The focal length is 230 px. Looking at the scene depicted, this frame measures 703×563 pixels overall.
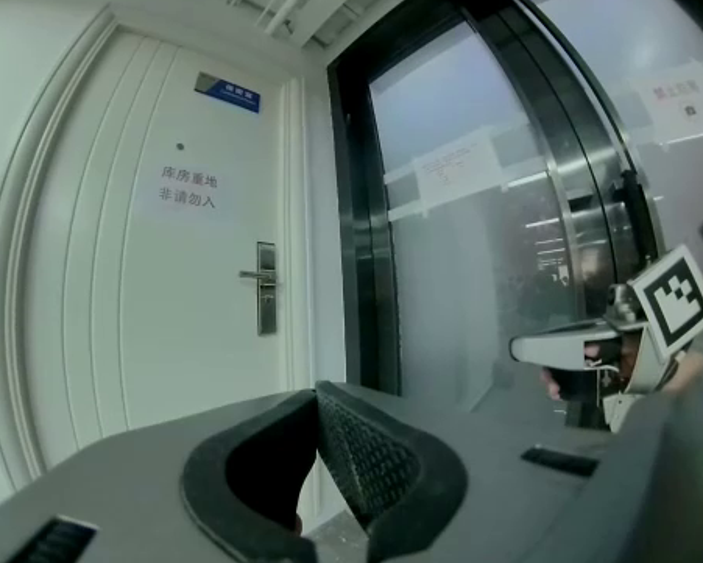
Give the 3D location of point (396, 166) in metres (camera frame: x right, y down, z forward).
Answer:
(0.222, -0.535, 1.034)

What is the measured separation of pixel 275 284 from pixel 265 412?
77.9 cm

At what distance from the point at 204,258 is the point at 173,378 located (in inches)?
15.00

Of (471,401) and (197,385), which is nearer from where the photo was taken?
(197,385)

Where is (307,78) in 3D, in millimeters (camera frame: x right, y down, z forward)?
(-208, -1154, 1058)

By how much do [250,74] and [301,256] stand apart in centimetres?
93.0

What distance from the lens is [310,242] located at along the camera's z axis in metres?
0.916

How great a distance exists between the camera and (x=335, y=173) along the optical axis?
1.111m

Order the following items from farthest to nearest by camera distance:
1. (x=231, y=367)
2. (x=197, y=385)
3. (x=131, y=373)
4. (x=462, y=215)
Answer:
(x=462, y=215)
(x=231, y=367)
(x=197, y=385)
(x=131, y=373)

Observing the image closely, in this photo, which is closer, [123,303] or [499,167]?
[123,303]

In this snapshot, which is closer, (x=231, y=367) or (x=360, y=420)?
(x=360, y=420)

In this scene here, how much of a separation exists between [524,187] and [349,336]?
2.845 ft

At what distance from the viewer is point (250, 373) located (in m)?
0.716

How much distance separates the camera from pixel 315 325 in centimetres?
89.0

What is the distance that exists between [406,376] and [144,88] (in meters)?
1.528

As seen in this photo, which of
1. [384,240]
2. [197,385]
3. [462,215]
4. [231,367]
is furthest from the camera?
[384,240]

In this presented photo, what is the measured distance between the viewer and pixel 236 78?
755 mm

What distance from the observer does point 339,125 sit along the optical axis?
1.121 metres

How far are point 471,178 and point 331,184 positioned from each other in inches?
24.19

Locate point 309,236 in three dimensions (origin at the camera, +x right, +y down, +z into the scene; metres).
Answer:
(-0.164, -0.180, 0.907)

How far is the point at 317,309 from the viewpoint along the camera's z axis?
0.919m

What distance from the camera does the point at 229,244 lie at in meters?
0.711

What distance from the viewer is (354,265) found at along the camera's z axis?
3.335ft
